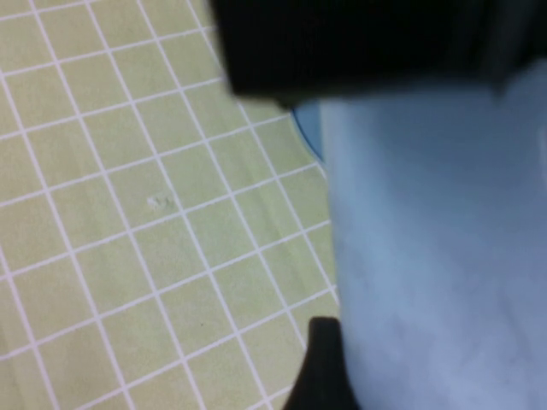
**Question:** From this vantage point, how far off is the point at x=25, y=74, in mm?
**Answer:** ~358 millimetres.

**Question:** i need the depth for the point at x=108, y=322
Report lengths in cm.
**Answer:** ~31.8 centimetres.

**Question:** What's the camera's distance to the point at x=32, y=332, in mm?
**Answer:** ~307 millimetres.

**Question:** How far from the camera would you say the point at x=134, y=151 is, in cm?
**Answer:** ~35.8 centimetres.

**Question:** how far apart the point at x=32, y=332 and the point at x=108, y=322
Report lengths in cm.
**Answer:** ~4.3 centimetres.

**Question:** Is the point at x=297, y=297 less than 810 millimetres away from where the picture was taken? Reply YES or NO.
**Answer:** YES.

